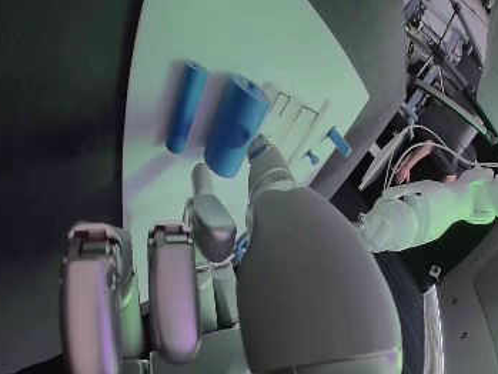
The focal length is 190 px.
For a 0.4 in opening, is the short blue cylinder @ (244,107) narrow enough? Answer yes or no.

No

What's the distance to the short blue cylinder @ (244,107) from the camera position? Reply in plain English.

Looking through the camera, the short blue cylinder @ (244,107) is about 11.4 cm away.

